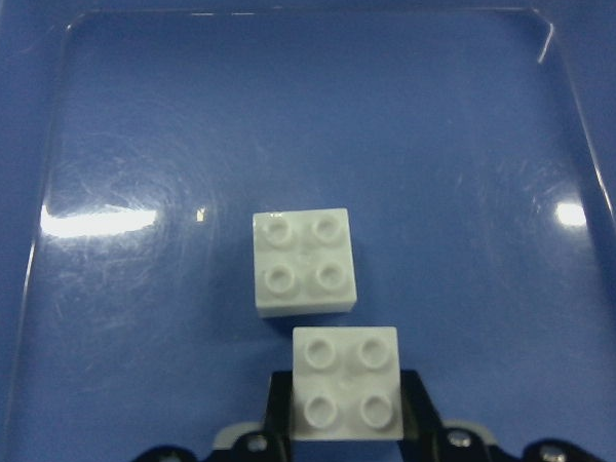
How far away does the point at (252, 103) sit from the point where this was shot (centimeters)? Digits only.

20

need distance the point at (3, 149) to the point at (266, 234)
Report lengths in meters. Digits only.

0.10

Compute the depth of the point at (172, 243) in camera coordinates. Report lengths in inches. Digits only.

7

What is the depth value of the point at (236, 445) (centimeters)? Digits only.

11

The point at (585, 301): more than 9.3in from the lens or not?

no

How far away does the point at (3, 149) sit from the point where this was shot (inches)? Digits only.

7

